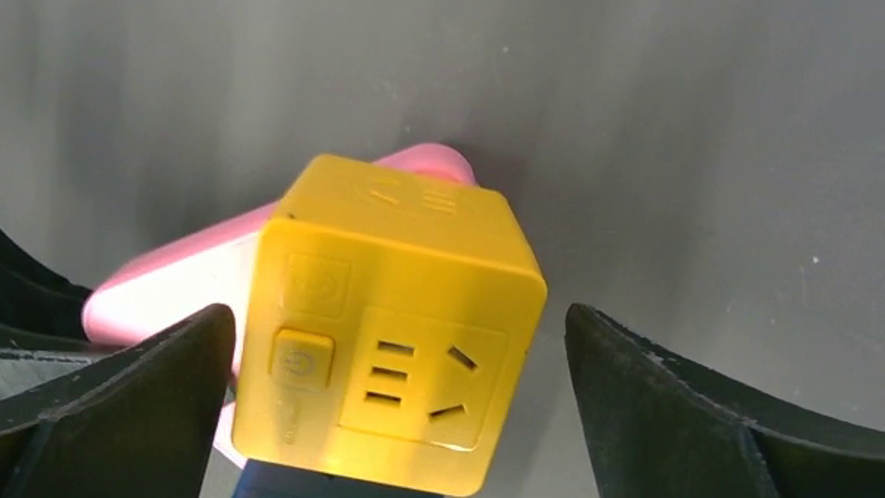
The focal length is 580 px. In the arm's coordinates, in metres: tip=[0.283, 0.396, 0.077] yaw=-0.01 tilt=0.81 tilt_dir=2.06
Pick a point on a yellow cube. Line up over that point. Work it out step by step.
Yellow cube: pixel (399, 292)
Spot straight below the gripper: (399, 316)
Error right in the image: about 0.017 m
Error up in the image: about 0.017 m
Image right, in the arm's axes = (cos(yaw), sin(yaw)) = (cos(-0.01), sin(-0.01)) = (1.000, -0.010)
Image up, in the arm's axes = (-sin(yaw), cos(yaw)) = (0.010, 1.000)
Move = error right * image right + error up * image up = 0.017 * (1.000, -0.010) + 0.017 * (0.010, 1.000) = (0.017, 0.017) m
Target = tip + move = (0.283, 0.396) + (0.017, 0.017) = (0.300, 0.413) m
Distance to move = sqrt(0.017^2 + 0.017^2) = 0.024 m
Lined up before the move (within 0.02 m)? 0.024 >= 0.02, so no
